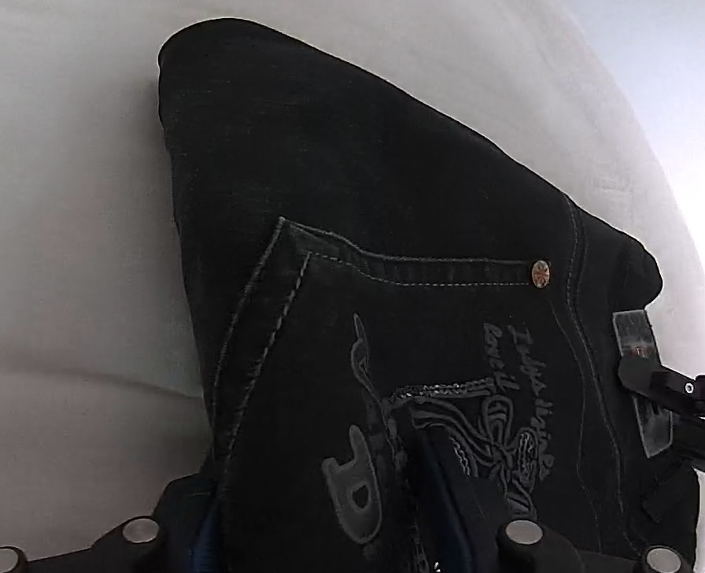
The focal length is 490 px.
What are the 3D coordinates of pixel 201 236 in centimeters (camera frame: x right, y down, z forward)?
(-3.8, -1.3, 11.9)

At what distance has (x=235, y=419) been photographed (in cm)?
9.6

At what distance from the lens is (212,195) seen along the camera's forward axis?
12.3 cm

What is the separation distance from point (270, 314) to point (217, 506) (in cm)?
4.5

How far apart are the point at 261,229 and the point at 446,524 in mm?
82

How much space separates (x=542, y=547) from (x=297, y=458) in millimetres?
52

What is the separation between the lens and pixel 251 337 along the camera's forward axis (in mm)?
106

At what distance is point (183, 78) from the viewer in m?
0.138

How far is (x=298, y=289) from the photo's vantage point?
11.7 cm

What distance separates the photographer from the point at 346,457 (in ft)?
0.326

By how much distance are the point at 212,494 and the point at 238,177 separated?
3.24 inches

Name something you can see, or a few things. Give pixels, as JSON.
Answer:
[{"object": "black pants", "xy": [393, 295]}]

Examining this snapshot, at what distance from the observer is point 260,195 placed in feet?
0.419

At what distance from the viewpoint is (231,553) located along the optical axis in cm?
8.0

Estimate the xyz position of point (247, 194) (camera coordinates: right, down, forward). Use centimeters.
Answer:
(-2.8, -2.5, 12.6)
